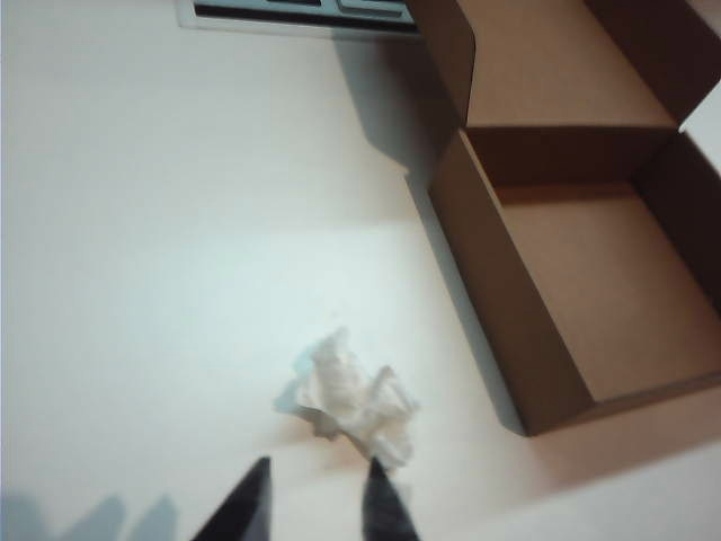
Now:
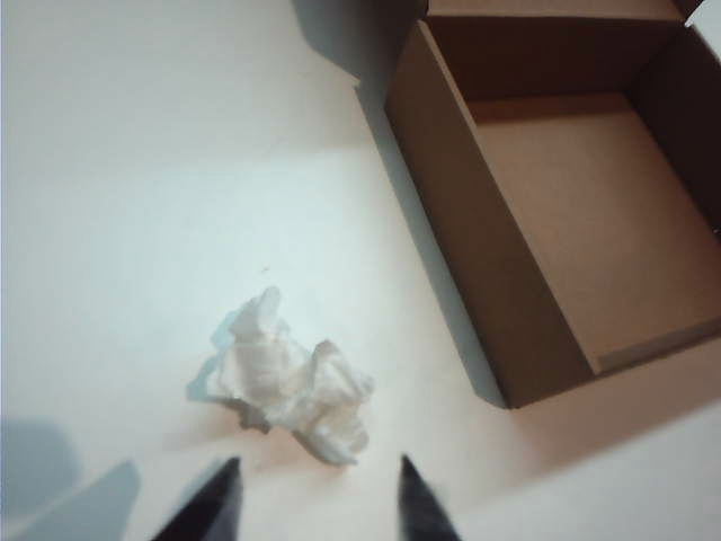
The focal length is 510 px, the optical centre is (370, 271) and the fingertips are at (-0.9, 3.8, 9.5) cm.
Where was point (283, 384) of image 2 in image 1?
[353, 398]
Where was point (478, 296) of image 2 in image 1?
[503, 342]
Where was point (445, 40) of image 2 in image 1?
[479, 145]
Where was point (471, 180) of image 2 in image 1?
[499, 250]
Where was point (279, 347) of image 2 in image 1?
[351, 370]
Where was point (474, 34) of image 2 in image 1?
[503, 140]
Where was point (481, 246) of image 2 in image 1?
[506, 302]
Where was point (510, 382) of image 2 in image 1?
[529, 415]
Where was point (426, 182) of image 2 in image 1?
[461, 250]
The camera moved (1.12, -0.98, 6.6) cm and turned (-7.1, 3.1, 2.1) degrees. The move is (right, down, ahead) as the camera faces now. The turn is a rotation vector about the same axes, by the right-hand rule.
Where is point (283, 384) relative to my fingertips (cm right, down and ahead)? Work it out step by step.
Match in image 1: (353, 398)
Lens distortion: small
With the camera's turn undone = (353, 398) rotated by (7.1, -3.1, -2.1) degrees = (329, 334)
Disparity in y = 334 - 384 = -50 px
Pixels from centre = 334 - 271 = 63 px
Depth = (focal length * move down - pixels from centre * move ahead) / disparity = (510 * (-0.98) - 63 * 6.6) / (-50) = (-499.8 - 415.8) / (-50) = -915.6 / (-50) = 18.3 cm
Right of the camera = (x - centre x) * depth / focal length = (283 - 370) * 18.3 / 510 = -3.1 cm
Down from the camera = (y - centre y) * depth / focal length = (384 - 271) * 18.3 / 510 = 4.1 cm
From the fingertips = (right, down, depth) - fingertips = (-3.1, 4.1, 18.3) - (-0.9, 3.8, 9.5) = (-2.2, 0.3, 8.8) cm
Between the fingers? no
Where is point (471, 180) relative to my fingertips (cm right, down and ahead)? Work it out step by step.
Match in image 1: (499, 250)
Lens distortion: small
With the camera's turn undone = (499, 250) rotated by (7.1, -3.1, -2.1) degrees = (469, 182)
Disparity in x = 469 - 471 = -2 px, too small to triangulate
Depth by eye: about 23.4 cm
Right of the camera = (x - centre x) * depth / focal length = (471 - 370) * 23.4 / 510 = 4.6 cm
Down from the camera = (y - centre y) * depth / focal length = (180 - 271) * 23.4 / 510 = -4.2 cm
From the fingertips = (right, down, depth) - fingertips = (4.6, -4.2, 23.4) - (-0.9, 3.8, 9.5) = (5.5, -8.0, 13.9) cm
Between the fingers? no
